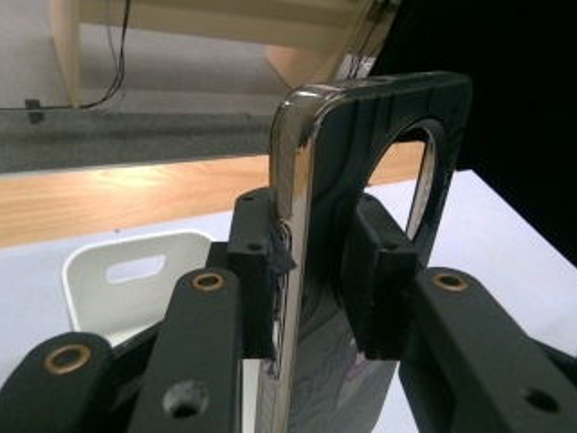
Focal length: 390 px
- depth to the spot at 554,253: 60.8 cm.
- further back: the spot at 128,253 or the spot at 98,127: The spot at 98,127.
- shallower of the spot at 388,197 and the spot at 4,240: The spot at 4,240.
- the spot at 184,322 camera distance: 6.2 cm.
- the spot at 256,98 z distance from camera: 199.5 cm.
- Euclidean distance the spot at 128,253 to the spot at 98,127: 139.0 cm.
